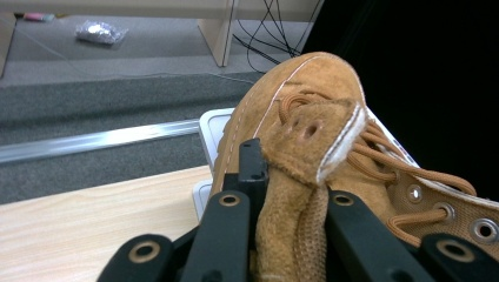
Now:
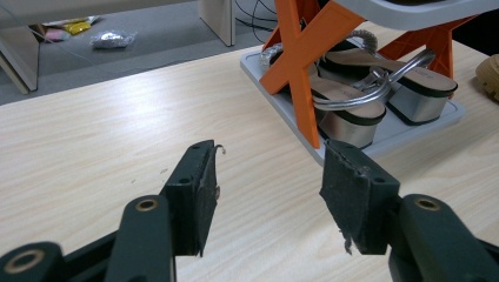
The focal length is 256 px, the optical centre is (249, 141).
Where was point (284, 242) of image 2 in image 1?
out of view
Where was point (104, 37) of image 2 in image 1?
[90, 29]
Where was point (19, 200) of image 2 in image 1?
out of view
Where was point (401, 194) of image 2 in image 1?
out of view
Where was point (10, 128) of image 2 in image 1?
out of view
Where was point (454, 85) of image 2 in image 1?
out of view
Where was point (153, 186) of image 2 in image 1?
out of view
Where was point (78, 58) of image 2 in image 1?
[57, 47]
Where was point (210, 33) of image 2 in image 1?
[204, 47]
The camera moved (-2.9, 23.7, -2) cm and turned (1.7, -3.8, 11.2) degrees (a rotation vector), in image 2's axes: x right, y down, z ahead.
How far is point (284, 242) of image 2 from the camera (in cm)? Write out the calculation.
Match in image 1: out of view, so can't triangulate
Depth ~ 23.3 cm
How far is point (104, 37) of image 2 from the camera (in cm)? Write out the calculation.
Match in image 1: (90, 29)
Lens distortion: small
Corrected for the turn = (90, 29) rotated by (-1.7, 3.8, -11.2) degrees = (97, 72)
Parallax in y = 72 - 37 = 35 px
Pixels from centre = 72 - 141 = -69 px
Depth = (focal length * move down - pixels from centre * move ahead) / parallax = (256 * 23.7 - (-69) * (-2)) / 35 = (6067.2 - 138) / 35 = 5929.2 / 35 = 169.4 cm
